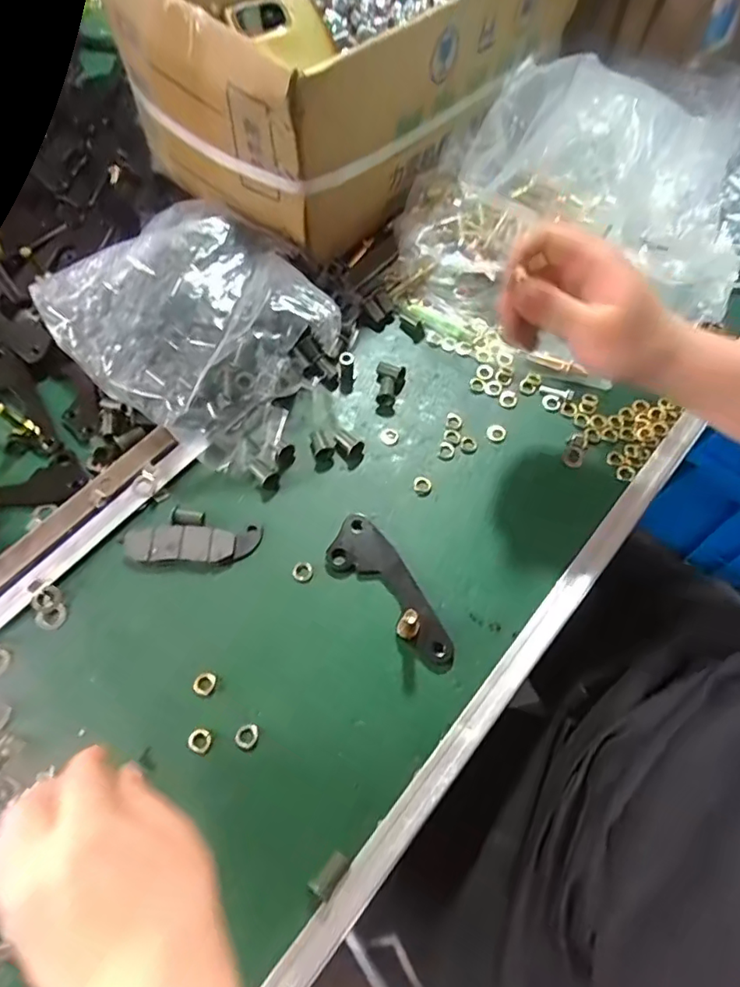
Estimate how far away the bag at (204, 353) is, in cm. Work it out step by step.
Endpoints: (31, 285), (252, 453)
Actual size: about 20.7 cm
Apparent size = sqrt((252 - 31)^2 + (453 - 285)^2) = 278 px
Focal length: about 540 px
Depth = focal length * actual size / apparent size = 540 * 20.7 / 278 = 40.2 cm
